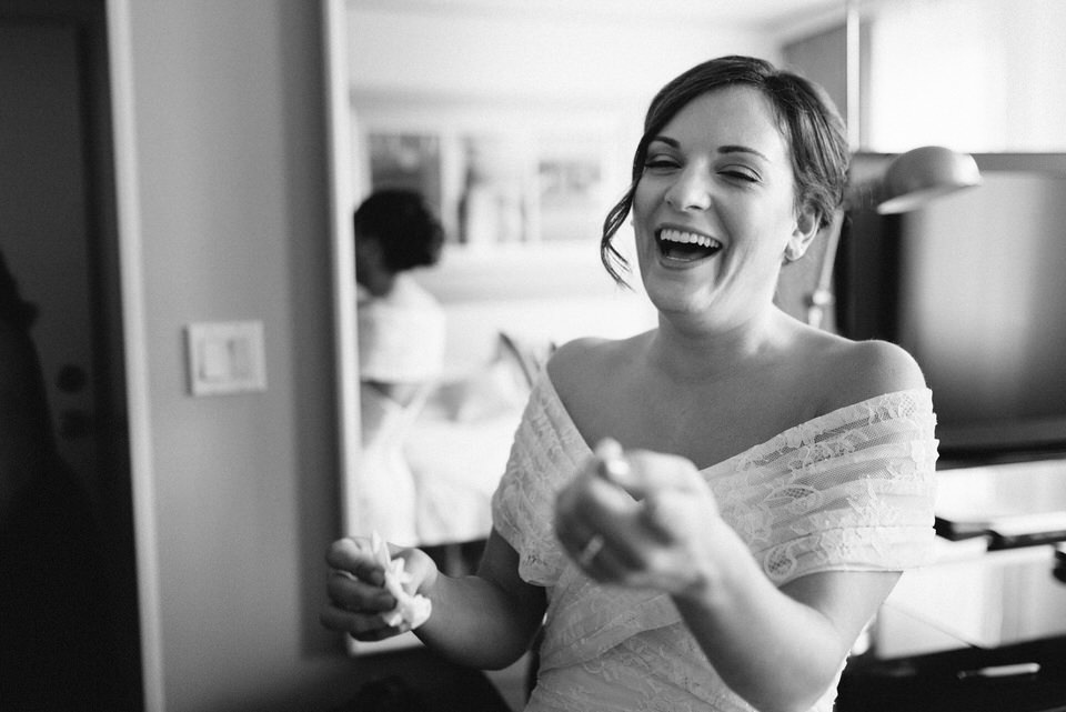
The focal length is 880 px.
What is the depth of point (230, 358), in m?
1.460
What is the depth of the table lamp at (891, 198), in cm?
131.0
